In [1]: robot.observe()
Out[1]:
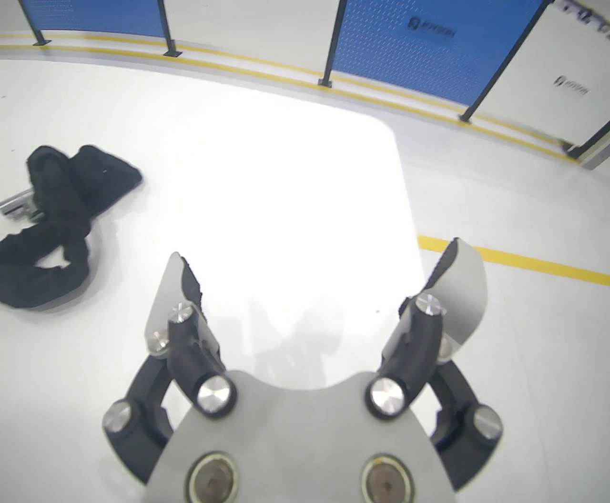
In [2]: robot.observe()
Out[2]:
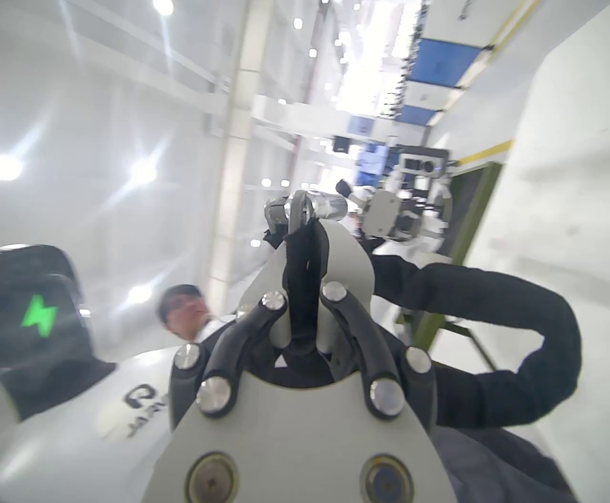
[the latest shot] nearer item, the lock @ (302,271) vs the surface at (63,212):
The lock @ (302,271)
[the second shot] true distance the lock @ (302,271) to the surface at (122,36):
3752 mm
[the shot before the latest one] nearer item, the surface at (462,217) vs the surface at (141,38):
The surface at (462,217)
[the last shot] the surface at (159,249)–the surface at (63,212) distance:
1441 mm
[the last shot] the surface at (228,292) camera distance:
5042 mm
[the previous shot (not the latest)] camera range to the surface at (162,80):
375 mm
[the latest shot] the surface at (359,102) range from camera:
5395 mm
